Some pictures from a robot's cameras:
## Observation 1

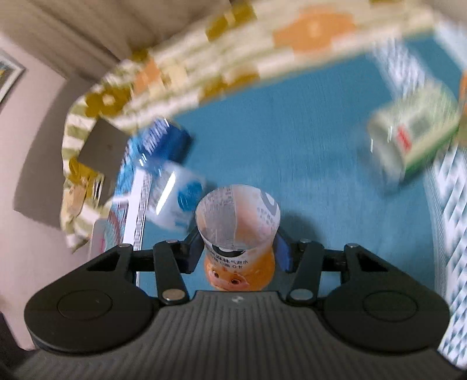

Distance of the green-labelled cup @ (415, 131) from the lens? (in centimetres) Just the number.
12.7

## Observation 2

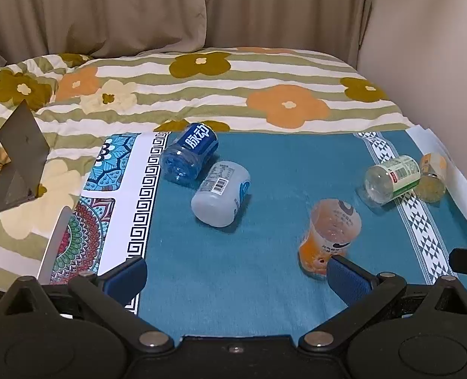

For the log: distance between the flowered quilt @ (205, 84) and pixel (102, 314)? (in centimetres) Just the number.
105.1

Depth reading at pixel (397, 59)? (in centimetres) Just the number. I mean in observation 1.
20.6

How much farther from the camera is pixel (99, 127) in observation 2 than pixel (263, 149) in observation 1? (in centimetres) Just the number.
58.5

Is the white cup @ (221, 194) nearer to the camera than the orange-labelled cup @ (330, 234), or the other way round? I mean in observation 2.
orange-labelled cup

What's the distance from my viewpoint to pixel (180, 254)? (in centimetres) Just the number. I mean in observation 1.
10.2

